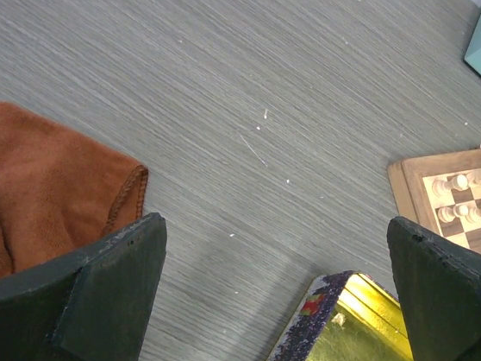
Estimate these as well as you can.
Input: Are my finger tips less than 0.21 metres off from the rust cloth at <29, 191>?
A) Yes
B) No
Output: A
